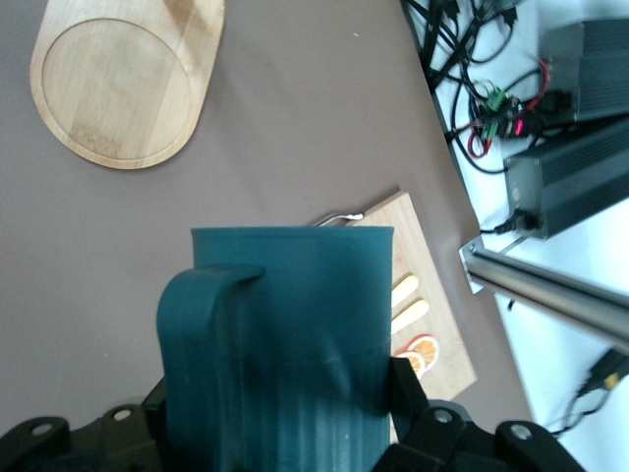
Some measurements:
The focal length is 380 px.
**Question:** Tell me how far into the scene the loop handle at pixel x=201, y=325 sits, measured from the camera.
**Answer:** Approximately 92 millimeters

**Question:** Am I right that the spot at x=476, y=450 is closer to the camera than the spot at x=583, y=225, or not?
**Answer:** Yes

**Question:** How much farther from the viewer is the spot at x=461, y=383 than the spot at x=18, y=90?
**Answer:** Approximately 253 millimeters

**Question:** distance camera the spot at x=254, y=94
**Answer:** Approximately 392 millimeters

**Question:** Please report the distance between the lens and the spot at x=331, y=203.
**Answer:** Approximately 449 millimeters

**Question:** what depth is the spot at x=144, y=348 at
**Answer:** Approximately 409 millimeters

**Question:** What is the true 3D distance from the loop handle at pixel x=201, y=325 to the spot at x=461, y=383?
**Answer:** Approximately 577 millimeters

